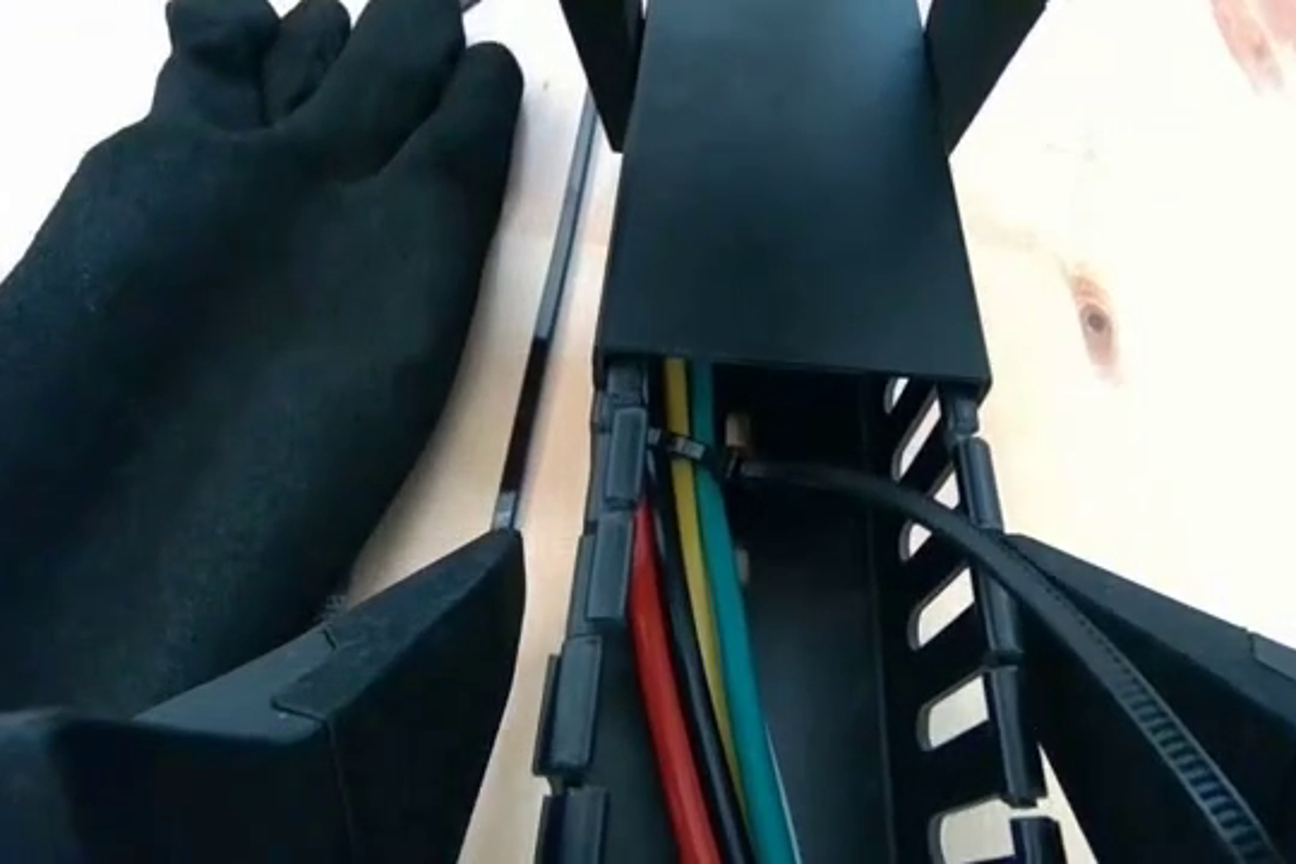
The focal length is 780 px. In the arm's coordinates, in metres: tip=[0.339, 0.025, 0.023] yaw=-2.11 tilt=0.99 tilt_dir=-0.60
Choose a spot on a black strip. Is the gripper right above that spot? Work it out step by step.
Black strip: at (517, 454)
Spot straight below the gripper: (751, 623)
Offset right in the picture ≈ -0.041 m
Offset up in the picture ≈ 0.031 m
Picture right, in the arm's axes = (cos(yaw), sin(yaw)) = (cos(-2.11), sin(-2.11)) = (-0.513, -0.858)
Picture up, in the arm's axes = (-sin(yaw), cos(yaw)) = (0.858, -0.513)
Move = offset right × picture right + offset up × picture up = -0.041 × (-0.513, -0.858) + 0.031 × (0.858, -0.513) = (0.048, 0.019) m
New position = tip + move = (0.339, 0.025) + (0.048, 0.019) = (0.387, 0.044) m
Distance to move = √(0.048² + 0.019²) = 0.052 m
Lined up (within 0.02 m)? 0.052 ≥ 0.02, so no
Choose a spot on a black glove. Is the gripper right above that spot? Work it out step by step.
Black glove: at (188, 387)
Spot straight below the gripper: (751, 623)
Offset right in the picture ≈ -0.094 m
Offset up in the picture ≈ 0.032 m
Picture right, in the arm's axes = (cos(yaw), sin(yaw)) = (cos(-2.11), sin(-2.11)) = (-0.513, -0.858)
Picture up, in the arm's axes = (-sin(yaw), cos(yaw)) = (0.858, -0.513)
Move = offset right × picture right + offset up × picture up = -0.094 × (-0.513, -0.858) + 0.032 × (0.858, -0.513) = (0.076, 0.064) m
New position = tip + move = (0.339, 0.025) + (0.076, 0.064) = (0.415, 0.089) m
Distance to move = √(0.076² + 0.064²) = 0.099 m
Lined up (within 0.02 m)? 0.099 ≥ 0.02, so no
